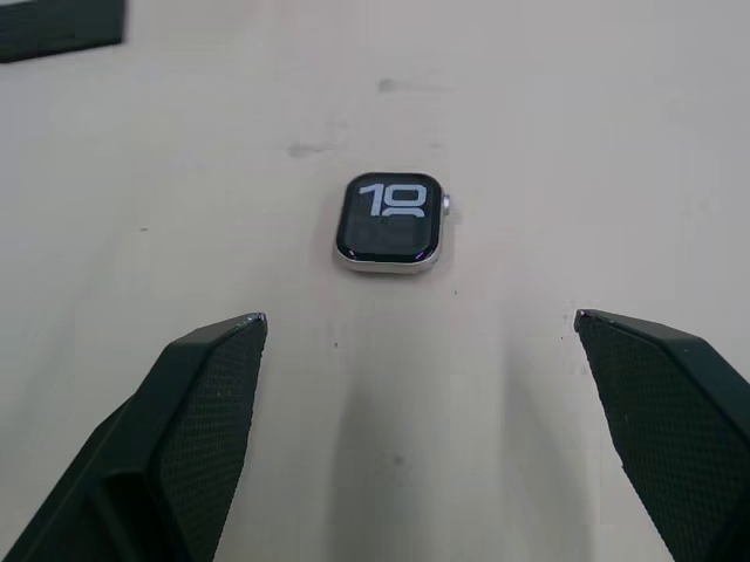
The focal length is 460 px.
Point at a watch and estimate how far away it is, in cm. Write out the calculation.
Location: (394, 213)
Endpoints: (339, 220), (441, 224)
Size in the image = sqrt((441 - 339)^2 + (224 - 220)^2) = 102 px
Real size: about 3.5 cm
Depth = focal length * real size / size in the image = 460 * 3.5 / 102 = 15.8 cm
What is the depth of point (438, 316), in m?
0.145
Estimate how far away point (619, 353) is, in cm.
8.6
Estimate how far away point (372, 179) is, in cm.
16.6
